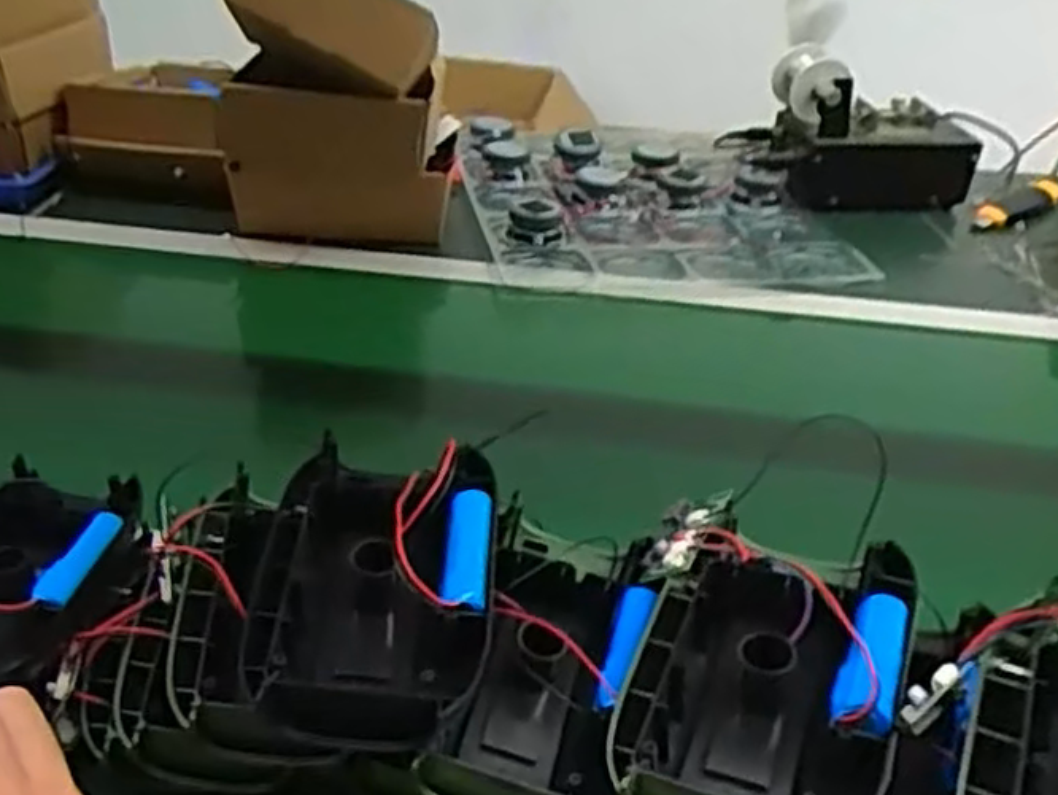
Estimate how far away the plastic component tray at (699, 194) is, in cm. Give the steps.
Edge pixels: (479, 229), (879, 267)
Real size ≈ 42.3 cm
Size in pixels = √((879 − 479)² + (267 − 229)²) = 402 px
Focal length ≈ 1040 px
Depth = focal length × real size / size in pixels = 1040 × 42.3 / 402 = 109.4 cm
